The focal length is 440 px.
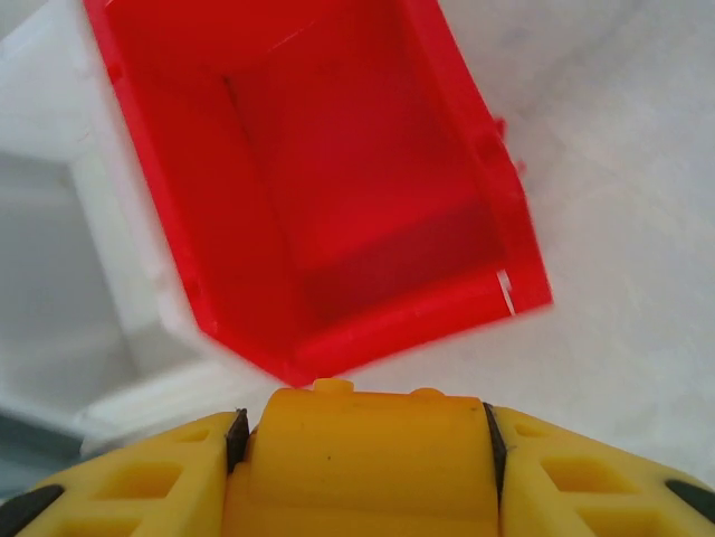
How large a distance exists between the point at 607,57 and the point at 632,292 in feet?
0.328

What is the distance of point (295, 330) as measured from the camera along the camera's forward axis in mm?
199

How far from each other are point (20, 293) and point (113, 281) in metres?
0.048

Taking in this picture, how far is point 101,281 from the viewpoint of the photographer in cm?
27.1

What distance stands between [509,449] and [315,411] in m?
0.035

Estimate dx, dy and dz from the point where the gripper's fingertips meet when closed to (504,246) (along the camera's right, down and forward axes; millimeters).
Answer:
(48, -43, 50)

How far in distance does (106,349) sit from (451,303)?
0.691ft

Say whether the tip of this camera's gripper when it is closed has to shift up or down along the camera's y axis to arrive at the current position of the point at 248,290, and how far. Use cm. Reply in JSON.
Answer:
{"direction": "up", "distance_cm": 2.7}

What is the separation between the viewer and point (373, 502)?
0.249 feet

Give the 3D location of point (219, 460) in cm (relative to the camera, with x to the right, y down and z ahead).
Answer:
(-2.2, 3.2, 7.3)

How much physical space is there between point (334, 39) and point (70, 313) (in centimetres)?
21.1

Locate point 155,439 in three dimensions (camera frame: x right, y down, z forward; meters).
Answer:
(-0.035, 0.030, 0.077)

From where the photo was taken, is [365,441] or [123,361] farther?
[123,361]

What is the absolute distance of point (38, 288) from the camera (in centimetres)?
24.1

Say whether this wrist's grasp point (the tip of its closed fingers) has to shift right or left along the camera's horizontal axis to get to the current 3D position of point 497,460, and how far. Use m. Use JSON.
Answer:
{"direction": "right", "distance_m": 0.024}

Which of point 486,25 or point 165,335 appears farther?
point 165,335

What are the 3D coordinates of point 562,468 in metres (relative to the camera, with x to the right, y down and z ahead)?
(0.033, 0.031, 0.069)

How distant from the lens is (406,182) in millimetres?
211

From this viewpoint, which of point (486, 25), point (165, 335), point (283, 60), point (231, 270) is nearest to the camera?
point (231, 270)

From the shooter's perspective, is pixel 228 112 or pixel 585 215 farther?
pixel 228 112

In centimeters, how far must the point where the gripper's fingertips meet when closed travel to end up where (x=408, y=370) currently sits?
12.9

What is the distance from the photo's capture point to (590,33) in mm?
185

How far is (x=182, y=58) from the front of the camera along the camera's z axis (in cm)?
20.3

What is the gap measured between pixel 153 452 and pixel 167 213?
11.1cm

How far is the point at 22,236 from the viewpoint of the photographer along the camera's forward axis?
0.803ft

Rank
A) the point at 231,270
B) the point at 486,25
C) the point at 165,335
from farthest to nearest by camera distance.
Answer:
the point at 165,335
the point at 486,25
the point at 231,270

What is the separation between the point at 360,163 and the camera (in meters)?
0.217
